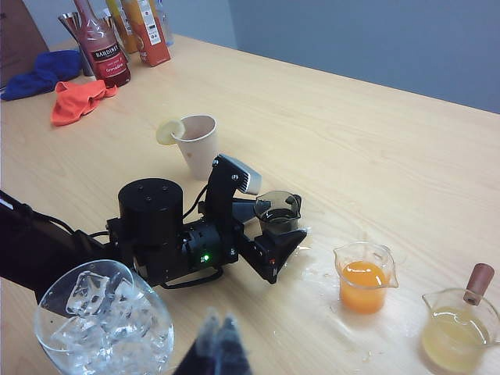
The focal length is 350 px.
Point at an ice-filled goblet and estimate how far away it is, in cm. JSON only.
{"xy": [106, 324], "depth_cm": 24.6}
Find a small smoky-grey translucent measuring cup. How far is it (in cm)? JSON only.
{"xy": [277, 210], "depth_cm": 46.8}
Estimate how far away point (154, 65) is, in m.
1.006
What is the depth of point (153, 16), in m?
0.939
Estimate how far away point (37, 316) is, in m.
0.220
